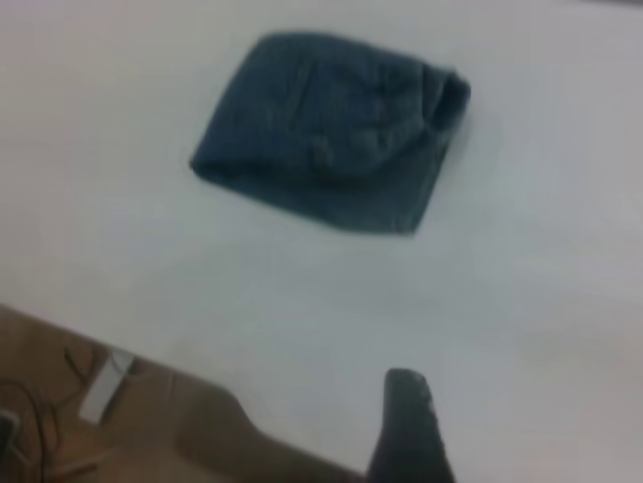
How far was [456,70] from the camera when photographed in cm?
71.1

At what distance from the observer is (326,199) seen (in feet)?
2.07

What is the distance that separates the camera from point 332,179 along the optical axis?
63.0 cm

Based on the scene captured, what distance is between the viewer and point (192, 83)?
2.505 ft

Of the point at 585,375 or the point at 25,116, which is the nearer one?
the point at 585,375

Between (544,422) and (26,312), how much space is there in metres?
0.50

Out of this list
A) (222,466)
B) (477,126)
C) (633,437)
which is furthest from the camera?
(222,466)

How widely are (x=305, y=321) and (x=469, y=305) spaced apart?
15.0 centimetres

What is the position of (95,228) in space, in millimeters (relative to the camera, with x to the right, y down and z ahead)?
(-239, -19, 668)

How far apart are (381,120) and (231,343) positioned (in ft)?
0.90

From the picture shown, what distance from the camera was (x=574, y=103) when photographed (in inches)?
25.97

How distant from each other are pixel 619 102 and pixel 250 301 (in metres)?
0.44

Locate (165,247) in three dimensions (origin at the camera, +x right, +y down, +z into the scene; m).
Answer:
(-0.157, 0.000, 0.637)

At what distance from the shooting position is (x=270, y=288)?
0.59m

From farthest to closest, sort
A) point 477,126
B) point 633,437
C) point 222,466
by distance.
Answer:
point 222,466 > point 477,126 > point 633,437

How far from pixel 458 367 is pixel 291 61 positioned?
39.2 cm

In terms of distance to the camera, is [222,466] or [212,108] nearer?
[212,108]

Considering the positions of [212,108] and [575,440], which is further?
[212,108]

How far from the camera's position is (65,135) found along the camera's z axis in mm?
752

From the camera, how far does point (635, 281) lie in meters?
0.54

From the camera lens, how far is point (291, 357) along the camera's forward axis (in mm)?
551

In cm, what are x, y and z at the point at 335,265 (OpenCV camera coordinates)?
(1.9, 1.8, 59.3)

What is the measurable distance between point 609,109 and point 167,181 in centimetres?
48.0
